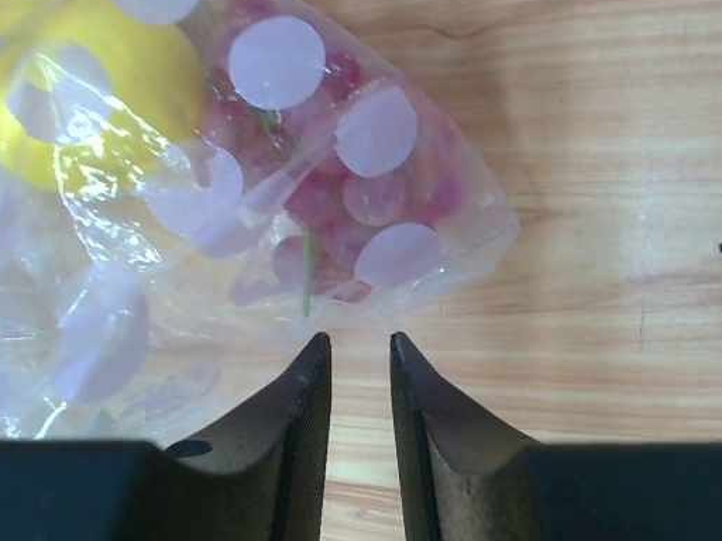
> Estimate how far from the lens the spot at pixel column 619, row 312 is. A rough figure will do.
0.19 metres.
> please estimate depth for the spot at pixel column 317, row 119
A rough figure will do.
0.15 metres.
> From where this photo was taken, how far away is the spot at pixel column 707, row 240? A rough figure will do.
0.17 metres.
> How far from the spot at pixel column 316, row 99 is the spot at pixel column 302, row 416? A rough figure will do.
0.10 metres.
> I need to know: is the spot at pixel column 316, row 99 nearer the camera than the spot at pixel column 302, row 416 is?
No.
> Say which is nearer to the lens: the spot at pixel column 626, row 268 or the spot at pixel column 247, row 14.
The spot at pixel column 247, row 14.
